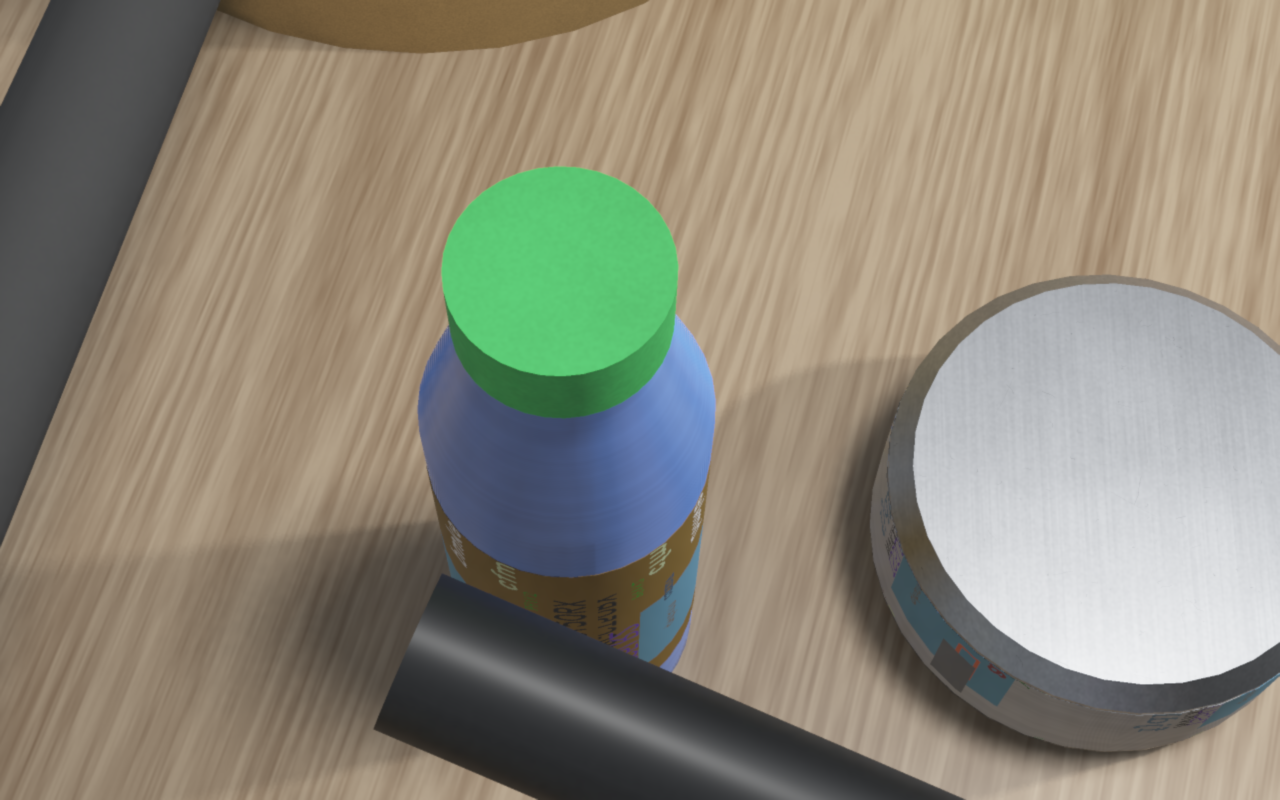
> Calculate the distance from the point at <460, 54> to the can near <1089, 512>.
0.171 meters
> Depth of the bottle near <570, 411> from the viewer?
0.252 meters
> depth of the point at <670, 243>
0.250 meters
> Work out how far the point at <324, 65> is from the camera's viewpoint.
0.425 meters
